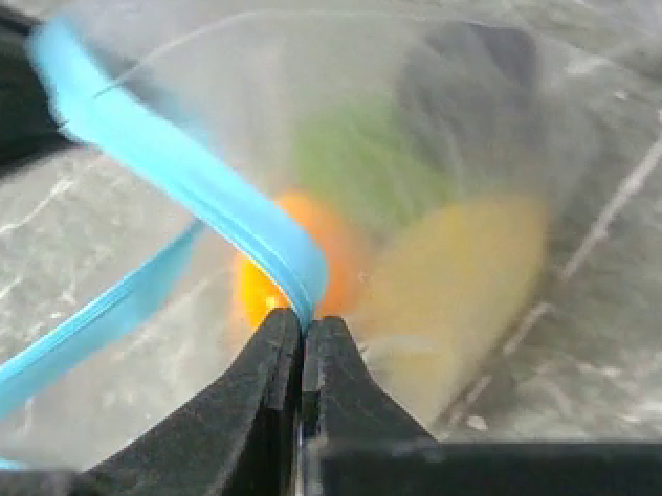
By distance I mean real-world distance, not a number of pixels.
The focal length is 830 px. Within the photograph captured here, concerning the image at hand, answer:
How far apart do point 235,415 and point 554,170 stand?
31.1 centimetres

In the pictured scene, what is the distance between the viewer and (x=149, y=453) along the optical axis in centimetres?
8.4

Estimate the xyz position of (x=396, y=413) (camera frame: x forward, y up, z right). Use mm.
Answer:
(96, -19, 8)

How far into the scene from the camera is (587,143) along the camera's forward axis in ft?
1.219

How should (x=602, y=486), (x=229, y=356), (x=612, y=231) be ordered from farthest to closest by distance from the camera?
(x=229, y=356), (x=612, y=231), (x=602, y=486)

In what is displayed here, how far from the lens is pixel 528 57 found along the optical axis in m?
0.392

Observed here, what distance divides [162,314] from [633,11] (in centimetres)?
30.8

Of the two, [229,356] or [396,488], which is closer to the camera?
[396,488]

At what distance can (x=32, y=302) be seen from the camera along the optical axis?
56.7cm

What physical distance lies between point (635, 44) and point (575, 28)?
0.100 ft

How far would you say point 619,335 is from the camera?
0.353 metres

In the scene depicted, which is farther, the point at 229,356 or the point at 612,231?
the point at 229,356

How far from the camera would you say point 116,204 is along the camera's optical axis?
1.755 feet

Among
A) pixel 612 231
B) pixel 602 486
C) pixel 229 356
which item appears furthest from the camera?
pixel 229 356

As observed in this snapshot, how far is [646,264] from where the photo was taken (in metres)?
0.350

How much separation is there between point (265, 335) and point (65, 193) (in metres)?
0.470

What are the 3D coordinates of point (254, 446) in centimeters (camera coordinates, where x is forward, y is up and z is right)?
(8.6, -2.1, -0.8)

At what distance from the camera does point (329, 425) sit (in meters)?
0.092

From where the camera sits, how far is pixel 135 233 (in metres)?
0.521

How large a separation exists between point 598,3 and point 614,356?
0.162 m

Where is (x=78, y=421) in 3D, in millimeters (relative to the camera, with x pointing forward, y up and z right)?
(526, -110, -160)

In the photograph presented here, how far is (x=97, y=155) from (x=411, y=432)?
0.498m
